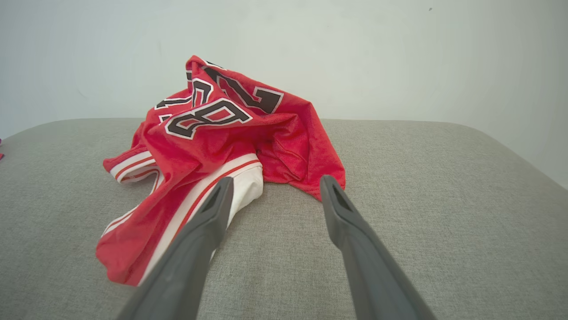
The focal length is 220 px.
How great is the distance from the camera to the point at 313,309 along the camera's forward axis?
16.3cm

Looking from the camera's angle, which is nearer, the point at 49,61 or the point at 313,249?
the point at 313,249

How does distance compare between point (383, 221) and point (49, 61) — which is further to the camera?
point (49, 61)

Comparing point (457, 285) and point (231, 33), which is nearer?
point (457, 285)

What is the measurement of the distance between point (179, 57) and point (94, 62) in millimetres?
272

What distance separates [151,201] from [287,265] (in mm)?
123

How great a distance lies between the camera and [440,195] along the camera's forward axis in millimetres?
247

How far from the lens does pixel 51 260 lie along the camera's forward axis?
0.640ft

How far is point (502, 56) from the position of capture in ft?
1.556

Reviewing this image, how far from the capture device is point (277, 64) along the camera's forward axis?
0.554m

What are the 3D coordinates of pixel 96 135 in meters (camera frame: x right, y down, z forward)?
(-0.360, -0.079, 0.401)

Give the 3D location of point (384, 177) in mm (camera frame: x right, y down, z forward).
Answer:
(127, 0, 273)

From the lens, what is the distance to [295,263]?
0.189 metres

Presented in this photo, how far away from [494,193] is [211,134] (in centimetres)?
33.3

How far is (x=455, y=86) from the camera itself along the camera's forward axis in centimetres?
52.6

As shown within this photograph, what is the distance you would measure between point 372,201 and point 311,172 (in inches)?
2.92

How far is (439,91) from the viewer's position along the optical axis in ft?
1.763

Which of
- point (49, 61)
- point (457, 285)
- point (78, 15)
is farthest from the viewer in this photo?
point (49, 61)

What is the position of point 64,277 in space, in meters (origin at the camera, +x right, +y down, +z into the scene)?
(-0.199, 0.091, 0.184)

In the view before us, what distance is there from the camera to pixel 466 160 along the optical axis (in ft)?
1.019

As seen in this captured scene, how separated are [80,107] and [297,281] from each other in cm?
91.3

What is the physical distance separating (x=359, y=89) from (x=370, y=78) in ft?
0.118

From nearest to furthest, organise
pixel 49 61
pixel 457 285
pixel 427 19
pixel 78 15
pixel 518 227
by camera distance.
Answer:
1. pixel 457 285
2. pixel 518 227
3. pixel 427 19
4. pixel 78 15
5. pixel 49 61
